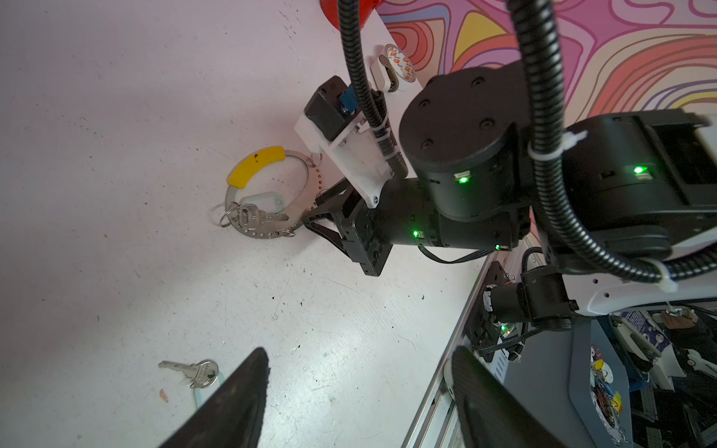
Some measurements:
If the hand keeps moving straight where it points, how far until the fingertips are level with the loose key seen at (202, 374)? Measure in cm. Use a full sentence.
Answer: Counting only the direction the gripper points, the loose key seen at (202, 374) is ahead of the jaw tips by 7.1 centimetres.
